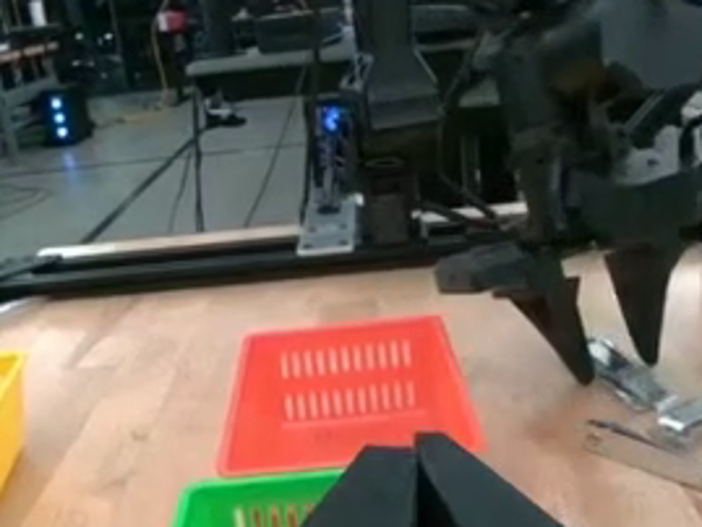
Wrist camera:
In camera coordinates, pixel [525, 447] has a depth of 44.6 centimetres.
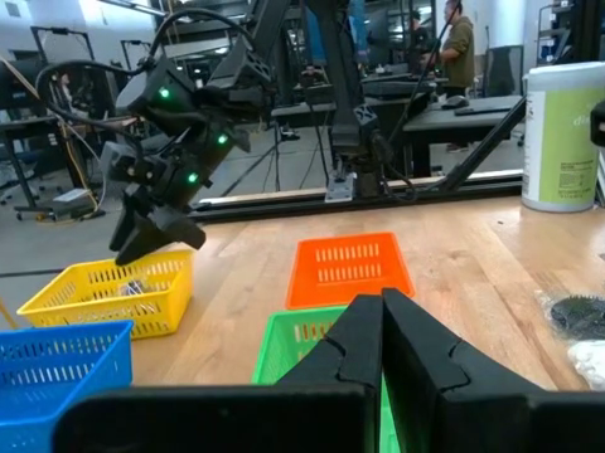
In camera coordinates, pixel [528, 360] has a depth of 31.8 centimetres.
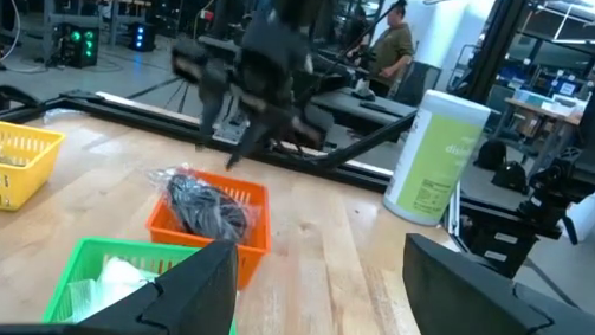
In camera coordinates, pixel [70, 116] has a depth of 66.5 centimetres.
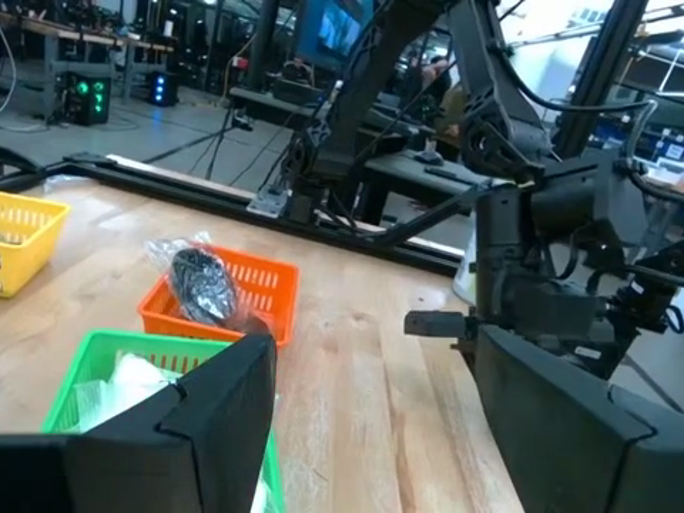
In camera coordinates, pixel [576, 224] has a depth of 35.6 centimetres.
